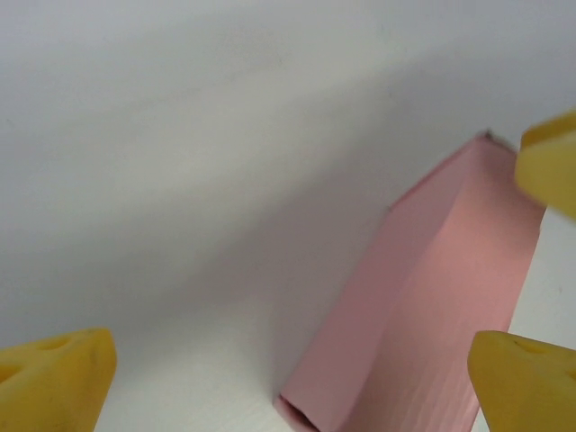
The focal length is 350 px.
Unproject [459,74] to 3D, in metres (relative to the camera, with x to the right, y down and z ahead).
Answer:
(0.154, -0.126, 0.310)

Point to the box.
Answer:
[442,306]

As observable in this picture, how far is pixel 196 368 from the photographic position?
0.195m

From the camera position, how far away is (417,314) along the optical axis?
13.6cm

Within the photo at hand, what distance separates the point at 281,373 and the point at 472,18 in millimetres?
363

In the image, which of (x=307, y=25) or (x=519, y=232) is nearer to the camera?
(x=519, y=232)

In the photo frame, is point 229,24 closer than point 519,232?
No

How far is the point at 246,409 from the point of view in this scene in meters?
0.193

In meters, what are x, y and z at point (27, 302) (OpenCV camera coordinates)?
(-0.139, 0.047, 0.189)

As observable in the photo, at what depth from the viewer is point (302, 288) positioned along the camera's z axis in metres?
0.221

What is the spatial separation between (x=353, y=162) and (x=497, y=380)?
19.2 centimetres

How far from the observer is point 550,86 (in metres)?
0.328

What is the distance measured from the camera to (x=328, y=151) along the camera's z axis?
0.258m

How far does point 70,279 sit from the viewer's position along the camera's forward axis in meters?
0.197

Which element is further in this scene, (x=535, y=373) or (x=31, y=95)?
(x=31, y=95)

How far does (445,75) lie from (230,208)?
0.738ft

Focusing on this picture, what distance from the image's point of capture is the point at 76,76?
9.36 inches

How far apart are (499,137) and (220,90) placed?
233 mm
